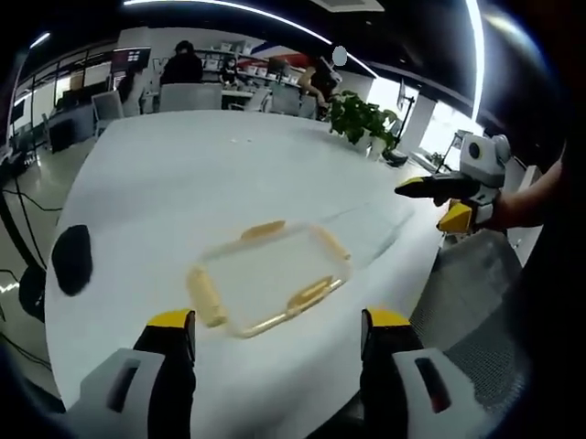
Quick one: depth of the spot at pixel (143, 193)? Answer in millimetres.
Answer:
about 260 millimetres
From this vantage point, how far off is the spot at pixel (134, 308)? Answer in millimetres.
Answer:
about 133 millimetres
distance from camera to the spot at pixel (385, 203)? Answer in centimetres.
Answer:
about 47.3 centimetres
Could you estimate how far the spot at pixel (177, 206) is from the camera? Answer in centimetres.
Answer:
about 26.1 centimetres
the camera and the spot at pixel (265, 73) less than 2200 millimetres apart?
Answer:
no
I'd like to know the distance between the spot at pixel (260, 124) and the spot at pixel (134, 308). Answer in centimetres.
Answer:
about 84.2 centimetres
